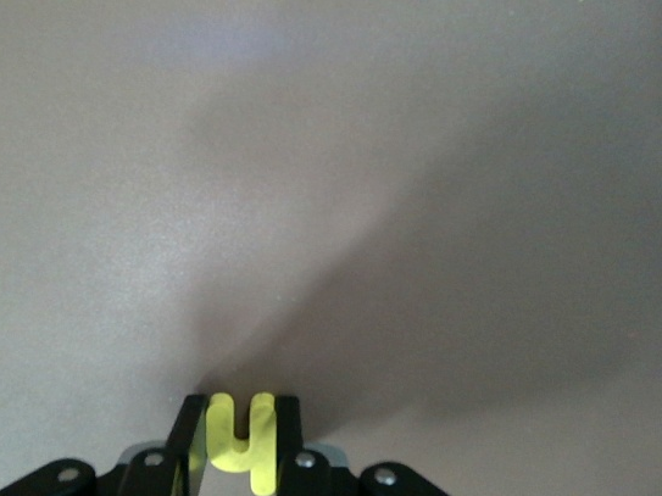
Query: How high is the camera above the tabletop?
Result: The camera is at 14.4 centimeters.
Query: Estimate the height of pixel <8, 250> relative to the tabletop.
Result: It's 0.0 centimeters up.
